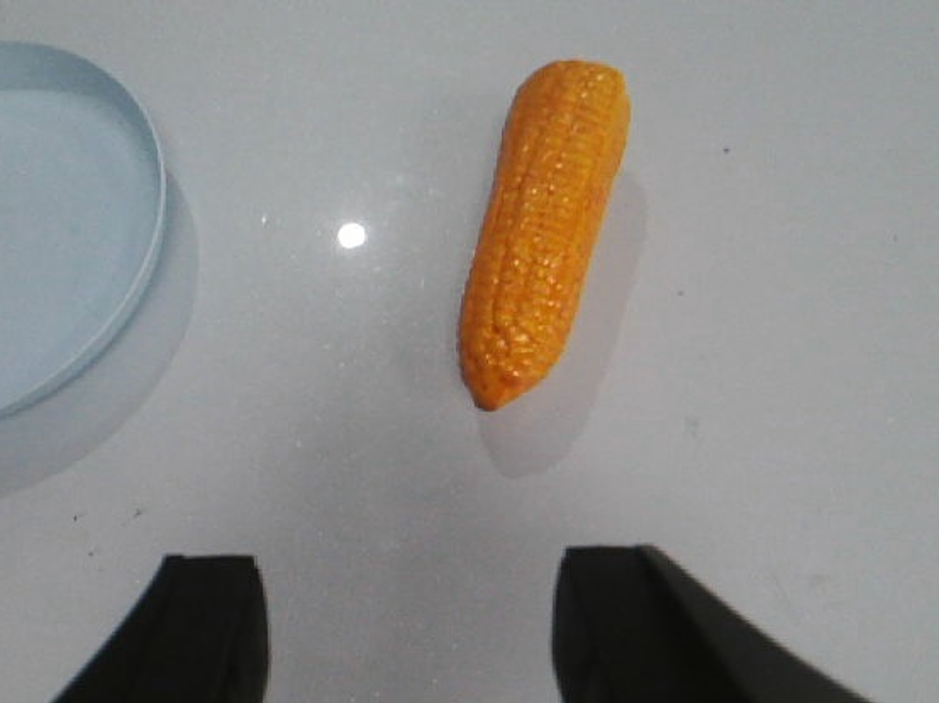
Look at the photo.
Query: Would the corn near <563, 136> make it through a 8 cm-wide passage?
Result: Yep
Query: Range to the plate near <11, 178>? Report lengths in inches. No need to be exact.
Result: 15 in
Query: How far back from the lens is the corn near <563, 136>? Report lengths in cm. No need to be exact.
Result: 29 cm
